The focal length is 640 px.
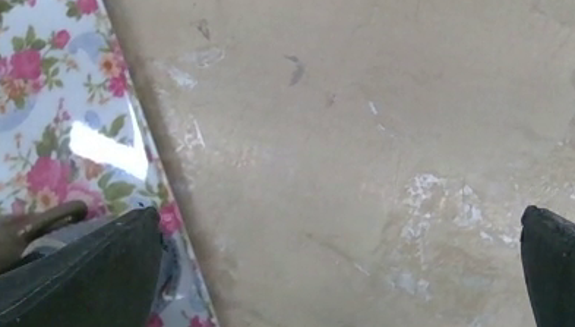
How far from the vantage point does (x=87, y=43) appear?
1.453 feet

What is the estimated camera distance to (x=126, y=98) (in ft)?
1.42

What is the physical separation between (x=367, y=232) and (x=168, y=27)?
0.626 ft

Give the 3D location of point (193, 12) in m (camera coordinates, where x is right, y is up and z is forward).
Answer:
(-0.062, 0.101, 0.429)

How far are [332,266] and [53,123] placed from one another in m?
0.21

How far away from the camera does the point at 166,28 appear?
433 millimetres

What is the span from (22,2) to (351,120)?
0.819 feet

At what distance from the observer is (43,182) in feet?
1.44

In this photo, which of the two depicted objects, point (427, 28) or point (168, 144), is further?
point (168, 144)

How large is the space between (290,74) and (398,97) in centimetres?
7.1

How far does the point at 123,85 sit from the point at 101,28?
4.4 centimetres

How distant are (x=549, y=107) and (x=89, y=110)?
296mm

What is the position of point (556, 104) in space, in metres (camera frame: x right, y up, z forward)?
(0.161, 0.035, 0.365)

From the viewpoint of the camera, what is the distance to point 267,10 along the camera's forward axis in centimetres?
41.7

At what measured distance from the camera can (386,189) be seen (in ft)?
1.27

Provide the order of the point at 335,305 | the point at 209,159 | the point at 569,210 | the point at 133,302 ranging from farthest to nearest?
the point at 209,159 > the point at 335,305 > the point at 569,210 > the point at 133,302

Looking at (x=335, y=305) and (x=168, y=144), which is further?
(x=168, y=144)

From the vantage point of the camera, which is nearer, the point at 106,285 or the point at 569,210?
the point at 106,285

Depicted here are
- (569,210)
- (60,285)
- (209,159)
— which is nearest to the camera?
(60,285)

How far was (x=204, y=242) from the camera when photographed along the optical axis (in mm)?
412

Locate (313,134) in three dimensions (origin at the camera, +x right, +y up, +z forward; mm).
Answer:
(17, 19, 401)

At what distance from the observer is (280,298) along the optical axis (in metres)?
0.40

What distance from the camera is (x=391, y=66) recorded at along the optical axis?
0.39m
